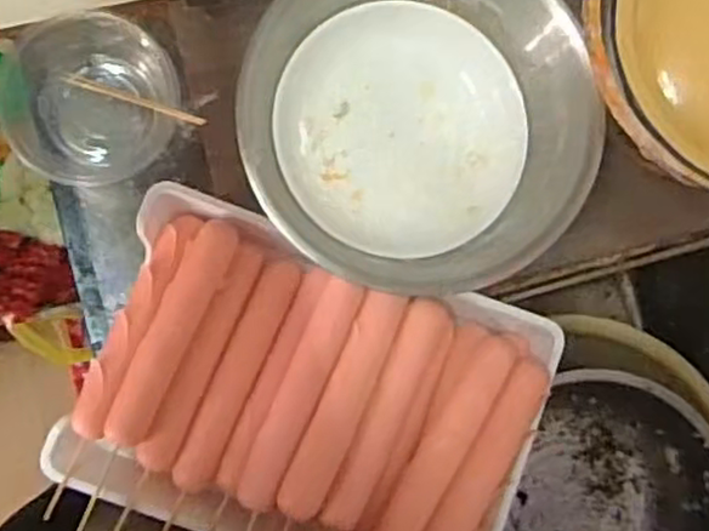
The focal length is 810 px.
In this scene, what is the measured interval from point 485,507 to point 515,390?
0.08 m

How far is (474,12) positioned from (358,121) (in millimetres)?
107

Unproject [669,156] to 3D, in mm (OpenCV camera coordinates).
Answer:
(190, -65, 485)

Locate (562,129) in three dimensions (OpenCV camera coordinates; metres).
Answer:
(0.139, -0.091, 0.538)

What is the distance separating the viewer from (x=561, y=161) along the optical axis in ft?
1.72

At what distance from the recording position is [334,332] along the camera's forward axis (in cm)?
52.1

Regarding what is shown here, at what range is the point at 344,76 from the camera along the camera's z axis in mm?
555

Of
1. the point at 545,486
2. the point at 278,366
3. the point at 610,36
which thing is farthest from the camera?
the point at 545,486

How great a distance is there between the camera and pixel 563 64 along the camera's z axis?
52.3cm

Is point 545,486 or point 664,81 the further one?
point 545,486

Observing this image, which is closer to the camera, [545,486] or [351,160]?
[351,160]

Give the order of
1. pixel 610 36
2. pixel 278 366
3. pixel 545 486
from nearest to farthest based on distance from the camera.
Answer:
pixel 610 36, pixel 278 366, pixel 545 486

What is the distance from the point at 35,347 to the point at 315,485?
1.977ft

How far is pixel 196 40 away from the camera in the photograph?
0.58 m

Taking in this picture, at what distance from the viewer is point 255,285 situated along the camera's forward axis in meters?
0.55

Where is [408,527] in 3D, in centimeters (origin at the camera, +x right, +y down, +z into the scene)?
(3.4, 16.3, 50.8)

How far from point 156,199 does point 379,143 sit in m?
0.16

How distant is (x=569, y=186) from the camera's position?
1.661 ft

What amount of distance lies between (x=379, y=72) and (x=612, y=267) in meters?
0.23

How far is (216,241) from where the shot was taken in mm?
536

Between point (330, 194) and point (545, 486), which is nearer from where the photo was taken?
point (330, 194)

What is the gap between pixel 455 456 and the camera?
1.690 ft

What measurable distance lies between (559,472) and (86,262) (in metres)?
0.44
